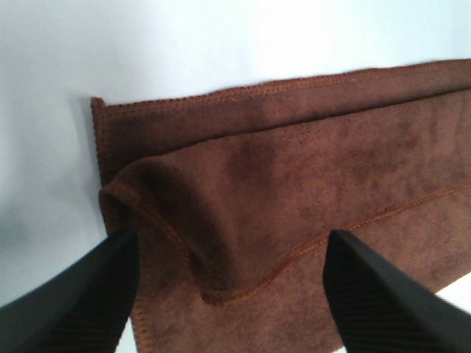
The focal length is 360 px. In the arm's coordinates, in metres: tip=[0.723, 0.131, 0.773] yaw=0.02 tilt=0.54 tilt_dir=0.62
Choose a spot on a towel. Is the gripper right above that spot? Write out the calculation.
Towel: pixel (294, 199)
Spot straight below the gripper: (185, 224)
Error right in the image ≈ 0.060 m
Error up in the image ≈ 0.008 m
Image right, in the arm's axes = (cos(yaw), sin(yaw)) = (cos(0.02), sin(0.02)) = (1.000, 0.020)
Image up, in the arm's axes = (-sin(yaw), cos(yaw)) = (-0.020, 1.000)
Move = error right · image right + error up · image up = 0.060 · (1.000, 0.020) + 0.008 · (-0.020, 1.000) = (0.060, 0.009) m
New position = tip + move = (0.723, 0.131) + (0.060, 0.009) = (0.783, 0.140) m
Distance to move = √(0.060² + 0.009²) = 0.061 m
Lined up (within 0.02 m)? 0.061 ≥ 0.02, so no
